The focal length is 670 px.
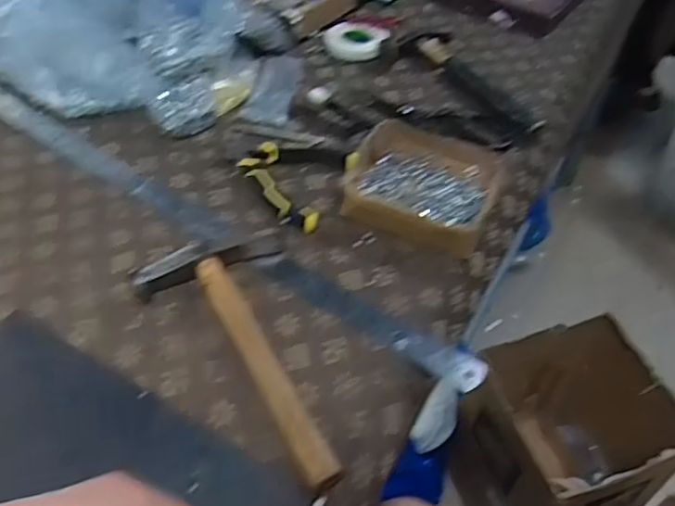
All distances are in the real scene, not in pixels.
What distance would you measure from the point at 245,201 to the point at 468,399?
60.4cm

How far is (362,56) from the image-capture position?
83.0 cm

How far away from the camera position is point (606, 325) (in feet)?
3.331

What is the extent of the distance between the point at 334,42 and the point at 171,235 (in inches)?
14.63

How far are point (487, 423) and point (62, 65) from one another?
76.1 centimetres

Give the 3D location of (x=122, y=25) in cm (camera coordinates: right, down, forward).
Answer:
(-25.6, -27.1, 79.2)

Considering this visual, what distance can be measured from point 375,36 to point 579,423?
729mm

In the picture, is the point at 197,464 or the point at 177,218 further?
the point at 177,218

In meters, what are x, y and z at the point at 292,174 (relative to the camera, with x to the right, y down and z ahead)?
(-0.046, -0.080, 0.683)

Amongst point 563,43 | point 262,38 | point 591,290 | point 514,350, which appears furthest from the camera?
point 591,290

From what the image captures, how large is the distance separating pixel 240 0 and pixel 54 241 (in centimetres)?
43.2

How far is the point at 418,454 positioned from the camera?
1.008 meters

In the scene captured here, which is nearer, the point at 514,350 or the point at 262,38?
the point at 262,38

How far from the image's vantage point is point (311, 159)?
2.281 feet

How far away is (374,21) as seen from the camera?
854mm

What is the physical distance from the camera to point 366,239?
62.0 cm

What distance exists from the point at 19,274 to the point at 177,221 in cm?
14.3

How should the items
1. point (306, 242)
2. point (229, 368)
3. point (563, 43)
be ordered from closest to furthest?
point (229, 368), point (306, 242), point (563, 43)

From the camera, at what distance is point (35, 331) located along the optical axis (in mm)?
536

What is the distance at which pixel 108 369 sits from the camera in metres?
0.517

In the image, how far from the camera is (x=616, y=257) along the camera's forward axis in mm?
1527

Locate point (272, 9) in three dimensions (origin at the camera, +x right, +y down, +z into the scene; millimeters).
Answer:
(-85, -317, 866)
